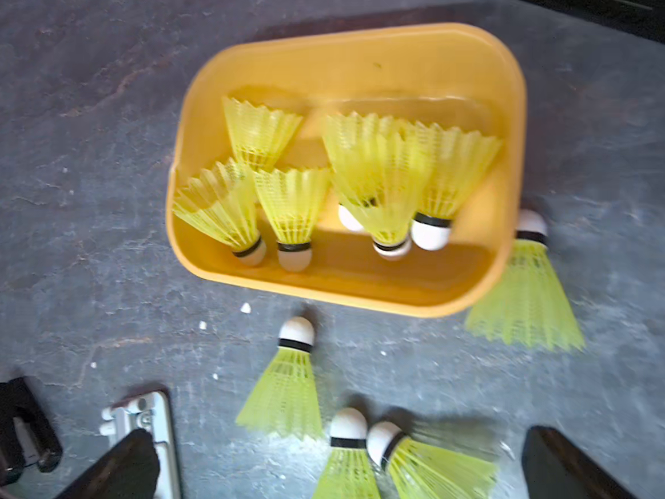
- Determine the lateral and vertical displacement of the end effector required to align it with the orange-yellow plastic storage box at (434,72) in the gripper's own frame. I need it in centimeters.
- Right by 6.5 centimeters, then up by 6.1 centimeters
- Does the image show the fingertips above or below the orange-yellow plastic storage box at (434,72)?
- Below
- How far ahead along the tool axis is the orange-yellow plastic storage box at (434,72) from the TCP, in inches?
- Around 8.9 inches
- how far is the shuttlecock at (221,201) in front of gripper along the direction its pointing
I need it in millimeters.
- Around 184 millimeters
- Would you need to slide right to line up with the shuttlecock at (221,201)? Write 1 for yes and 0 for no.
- 0
